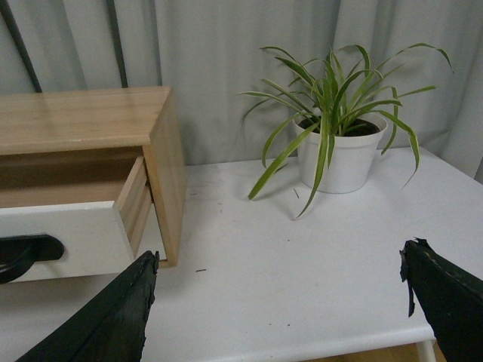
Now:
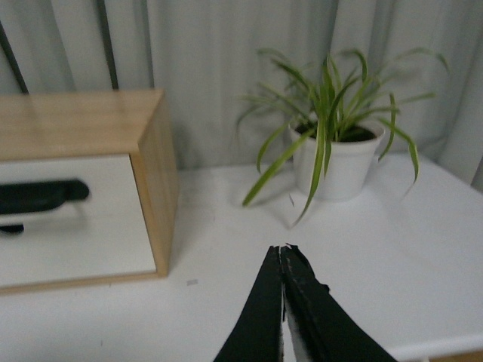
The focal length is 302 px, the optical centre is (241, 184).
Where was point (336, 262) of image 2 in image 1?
[339, 251]
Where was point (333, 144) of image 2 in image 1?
[336, 138]
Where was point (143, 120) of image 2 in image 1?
[153, 115]
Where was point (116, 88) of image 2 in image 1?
[126, 86]
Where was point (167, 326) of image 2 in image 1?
[178, 310]
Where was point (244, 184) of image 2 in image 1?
[249, 178]
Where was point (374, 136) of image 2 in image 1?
[377, 129]
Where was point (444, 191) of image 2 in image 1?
[447, 183]
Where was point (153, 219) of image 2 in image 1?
[164, 209]
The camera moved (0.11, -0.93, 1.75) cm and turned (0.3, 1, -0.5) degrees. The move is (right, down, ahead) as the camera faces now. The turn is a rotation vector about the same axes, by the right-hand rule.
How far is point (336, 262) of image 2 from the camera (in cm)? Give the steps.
In image 1: (339, 251)
Lens distortion: small
Without the rotation = (339, 251) rotated by (-0.3, -1, 0.5) degrees = (333, 253)
Disparity in y = 253 - 262 = -9 px, too small to triangulate
Depth ~ 46.5 cm
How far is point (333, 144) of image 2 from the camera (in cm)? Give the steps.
In image 1: (336, 138)
Lens distortion: small
Without the rotation = (336, 138) rotated by (-0.3, -1, 0.5) degrees = (331, 141)
Disparity in y = 141 - 144 = -3 px, too small to triangulate
Depth ~ 53.7 cm
